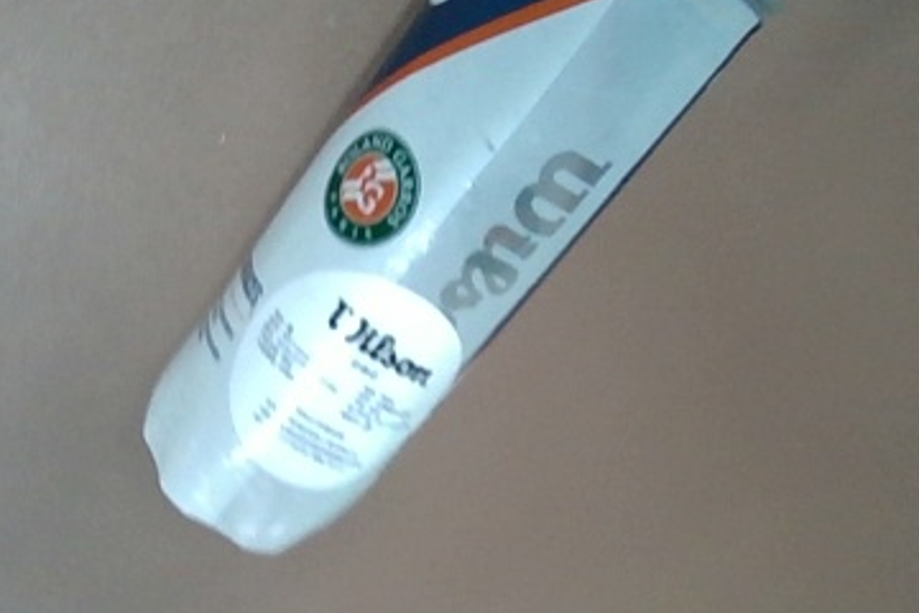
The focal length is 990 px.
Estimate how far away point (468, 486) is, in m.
0.384
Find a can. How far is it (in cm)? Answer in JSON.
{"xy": [590, 3], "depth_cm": 22.7}
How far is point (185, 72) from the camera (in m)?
0.304
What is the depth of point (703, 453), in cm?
37.5
